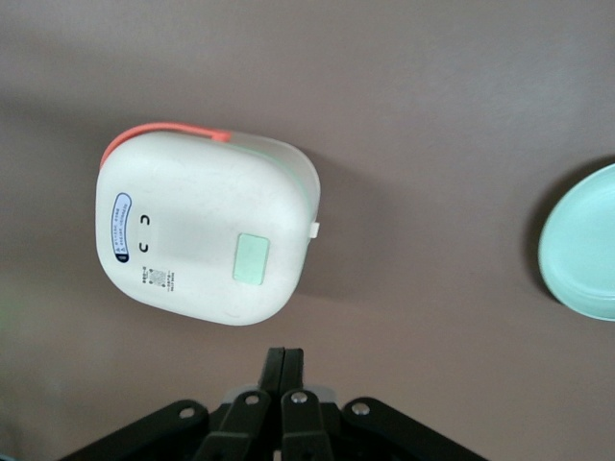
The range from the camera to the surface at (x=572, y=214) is 0.423m.
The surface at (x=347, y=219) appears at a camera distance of 0.474m.
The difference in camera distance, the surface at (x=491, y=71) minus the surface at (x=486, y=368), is -0.113m.
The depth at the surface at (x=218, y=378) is 0.584m.
